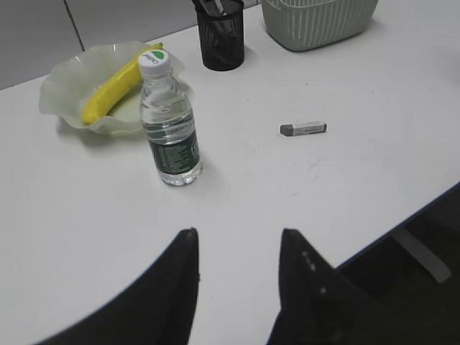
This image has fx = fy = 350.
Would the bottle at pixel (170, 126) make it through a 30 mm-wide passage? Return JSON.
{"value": false}
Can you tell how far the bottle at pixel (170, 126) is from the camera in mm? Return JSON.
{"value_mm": 380}
